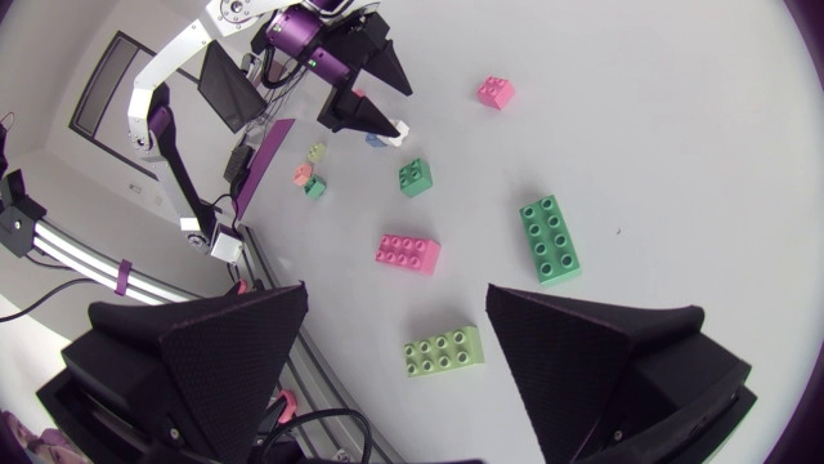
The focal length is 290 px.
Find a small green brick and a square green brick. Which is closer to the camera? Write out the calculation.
Small green brick: at (451, 352), depth ≈ 20.6 cm
Square green brick: at (416, 174), depth ≈ 31.5 cm
Comparison: 20.6 < 31.5
Answer: small green brick
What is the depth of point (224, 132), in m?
2.40
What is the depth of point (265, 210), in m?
0.64
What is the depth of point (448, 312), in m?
0.24
